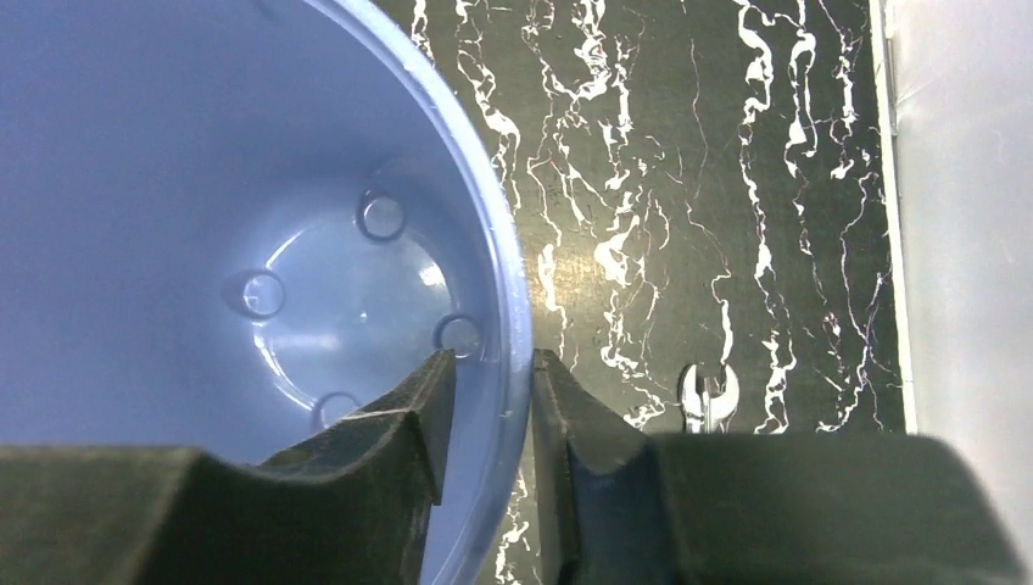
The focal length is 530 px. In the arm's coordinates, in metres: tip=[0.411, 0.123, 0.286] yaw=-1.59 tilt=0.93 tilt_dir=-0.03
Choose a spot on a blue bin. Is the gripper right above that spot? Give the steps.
Blue bin: pixel (260, 237)
Spot straight below the gripper: (489, 360)
Offset right in the picture ≈ -0.093 m
Offset up in the picture ≈ 0.045 m
Picture right, in the arm's axes = (cos(yaw), sin(yaw)) = (cos(-1.59), sin(-1.59)) = (-0.019, -1.000)
Picture up, in the arm's axes = (-sin(yaw), cos(yaw)) = (1.000, -0.019)
Move = offset right × picture right + offset up × picture up = -0.093 × (-0.019, -1.000) + 0.045 × (1.000, -0.019) = (0.047, 0.092) m
Goal = tip + move = (0.411, 0.123) + (0.047, 0.092) = (0.458, 0.215) m
Distance to move = √(0.047² + 0.092²) = 0.103 m
Lined up (within 0.02 m)? 0.103 ≥ 0.02, so no
